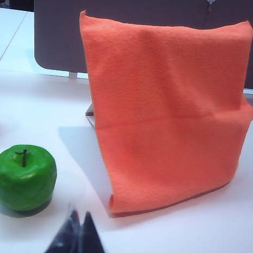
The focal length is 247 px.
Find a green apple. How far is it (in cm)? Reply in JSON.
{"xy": [23, 178], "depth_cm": 28.5}
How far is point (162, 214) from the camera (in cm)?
34.9
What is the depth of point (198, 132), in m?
0.36
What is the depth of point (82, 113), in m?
0.54
